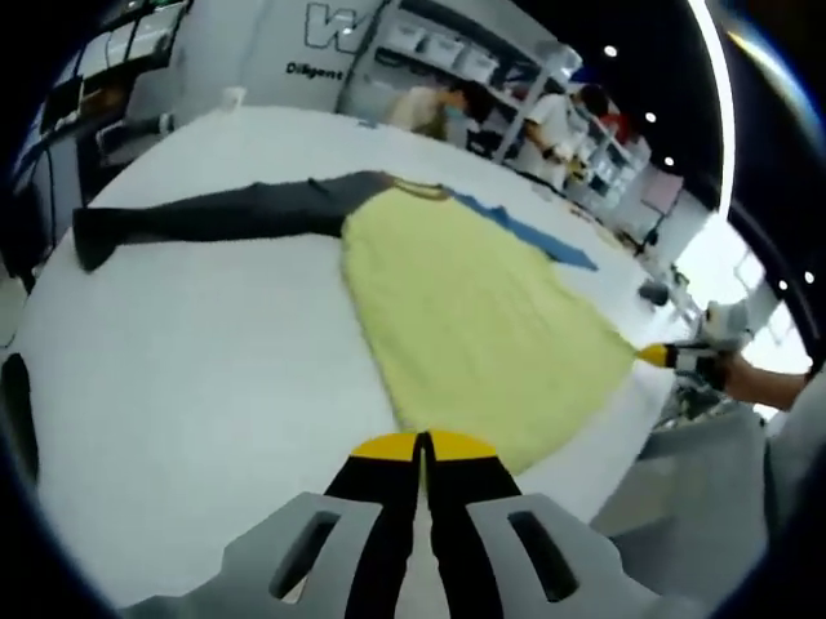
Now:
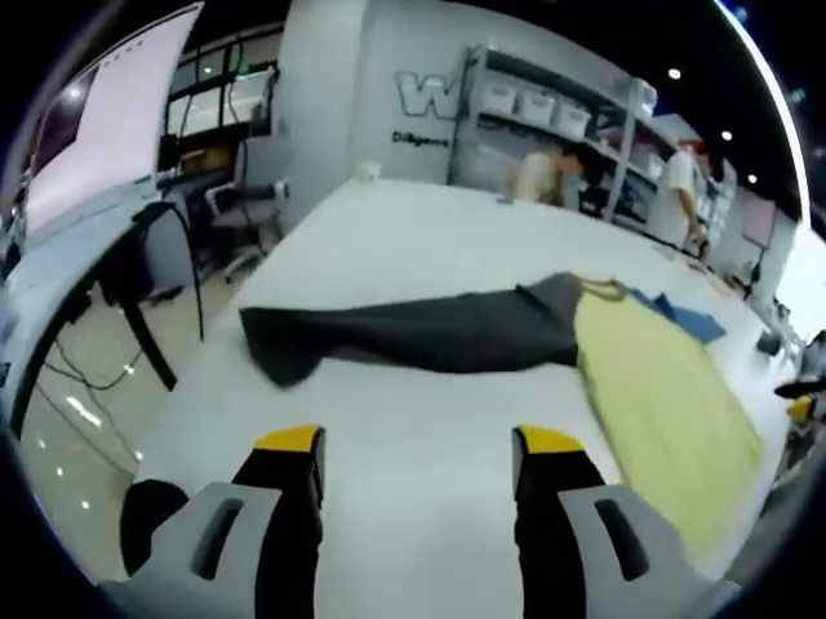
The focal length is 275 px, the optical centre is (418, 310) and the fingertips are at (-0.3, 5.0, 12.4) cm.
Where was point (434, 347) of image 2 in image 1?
[203, 223]
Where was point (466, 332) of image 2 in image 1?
[235, 208]
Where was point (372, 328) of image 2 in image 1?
[160, 211]
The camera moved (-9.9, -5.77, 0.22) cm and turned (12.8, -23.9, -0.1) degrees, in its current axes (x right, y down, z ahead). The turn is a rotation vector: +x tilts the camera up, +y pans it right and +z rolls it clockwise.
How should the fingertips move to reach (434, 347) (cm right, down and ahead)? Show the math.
In image 1: (203, 223)
Lens distortion: too large to triangulate
Estimated depth ≈ 23.4 cm
Right of the camera = (x − centre x) × depth / focal length = (434 − 418) × 23.4 / 275 = 1.4 cm
Down from the camera = (y − centre y) × depth / focal length = (347 − 310) × 23.4 / 275 = 3.1 cm
From the fingertips = (right, down, depth) − fingertips = (1.4, 3.1, 23.4) − (-0.3, 5.0, 12.4) = (1.7, -1.9, 11.0) cm
Is that point where the fingertips would close? no
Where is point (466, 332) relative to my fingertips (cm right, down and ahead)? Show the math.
In image 1: (235, 208)
Lens distortion: too large to triangulate
Estimated depth ≈ 24.8 cm
Right of the camera = (x − centre x) × depth / focal length = (466 − 418) × 24.8 / 275 = 4.3 cm
Down from the camera = (y − centre y) × depth / focal length = (332 − 310) × 24.8 / 275 = 2.0 cm
From the fingertips = (right, down, depth) − fingertips = (4.3, 2.0, 24.8) − (-0.3, 5.0, 12.4) = (4.6, -3.0, 12.4) cm
Is that point where the fingertips would close? no
